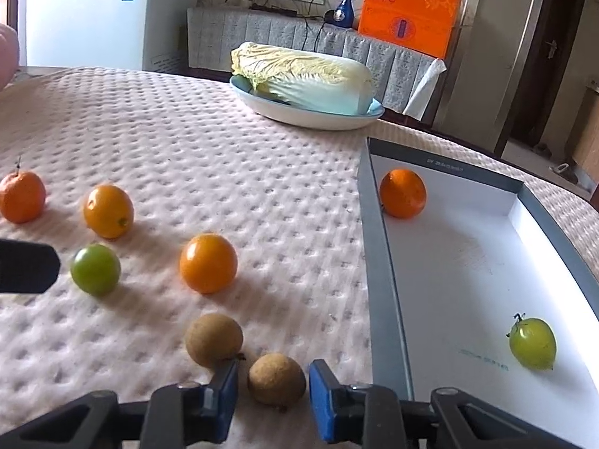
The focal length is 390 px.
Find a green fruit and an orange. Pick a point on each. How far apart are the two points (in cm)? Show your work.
Green fruit: pixel (95, 269), depth ~ 18.7 cm
Orange: pixel (209, 259), depth ~ 20.1 cm
Gap across the image ~ 5.9 cm
Depth gap = 20.1 - 18.7 = 1.4 cm
Straight-line distance = sqrt(gap across the image**2 + depth gap**2) = sqrt(5.9**2 + 1.4**2) = 6.1 cm
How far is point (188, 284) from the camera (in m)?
0.207
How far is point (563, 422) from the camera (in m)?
0.168
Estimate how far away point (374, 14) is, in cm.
141.3
